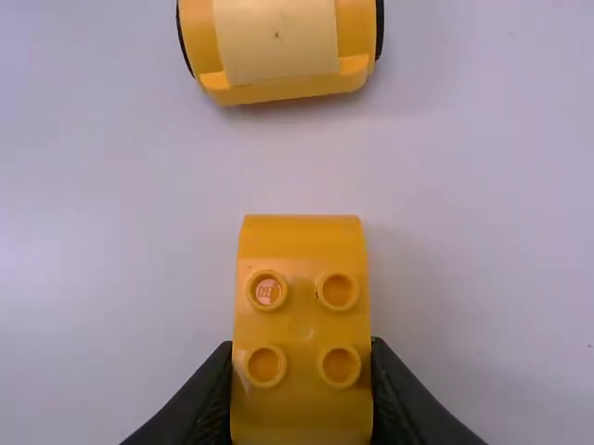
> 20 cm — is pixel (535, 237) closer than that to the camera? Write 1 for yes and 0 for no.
1
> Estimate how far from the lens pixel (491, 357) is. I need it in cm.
I'd say 10.1 cm.
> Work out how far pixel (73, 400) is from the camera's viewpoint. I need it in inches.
Around 4.3 in.
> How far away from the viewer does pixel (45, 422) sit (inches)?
Around 4.3 in.
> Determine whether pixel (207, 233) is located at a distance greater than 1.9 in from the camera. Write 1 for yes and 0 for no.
1
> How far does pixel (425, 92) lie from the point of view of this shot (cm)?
About 12.1 cm from the camera.
